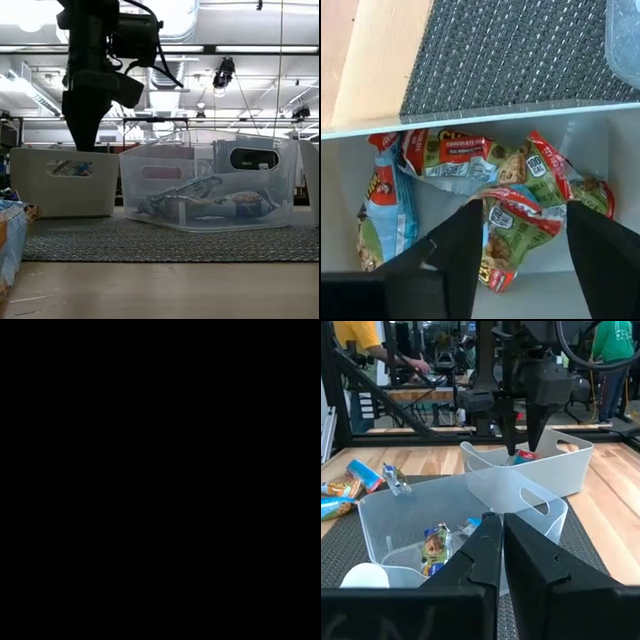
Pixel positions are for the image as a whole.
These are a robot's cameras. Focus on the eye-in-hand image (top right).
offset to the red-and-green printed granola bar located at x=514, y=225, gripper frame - Left by 0.3 cm, down by 1.5 cm and forward by 1.4 cm
